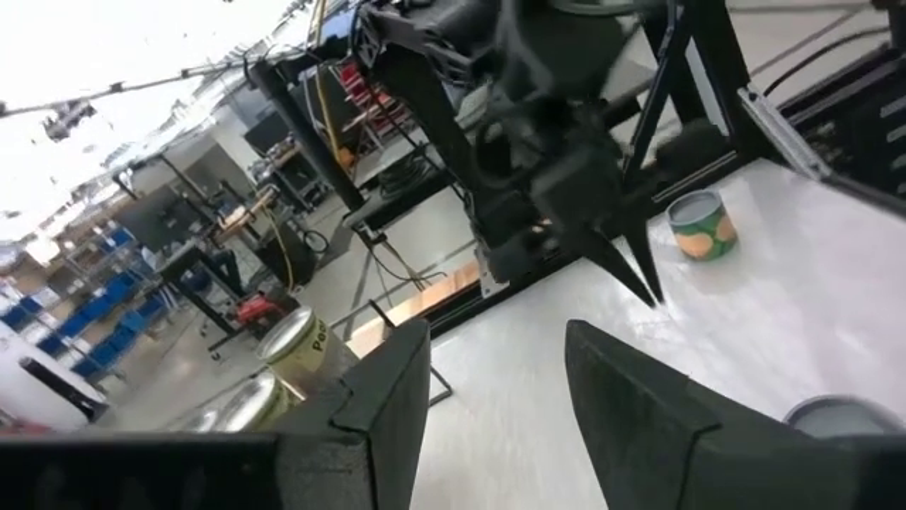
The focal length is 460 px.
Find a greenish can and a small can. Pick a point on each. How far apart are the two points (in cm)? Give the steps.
Greenish can: at (702, 227), depth: about 51.9 cm
Small can: at (303, 352), depth: about 40.8 cm
Offset across the image: about 43.3 cm
Depth offset = 51.9 - 40.8 = 11.1 cm
Straight-line distance = sqrt(offset across the image^2 + depth offset^2) = sqrt(43.3^2 + 11.1^2) = 44.7 cm
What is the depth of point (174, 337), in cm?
515.6
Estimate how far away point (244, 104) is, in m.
4.740
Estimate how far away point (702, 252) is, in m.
0.534
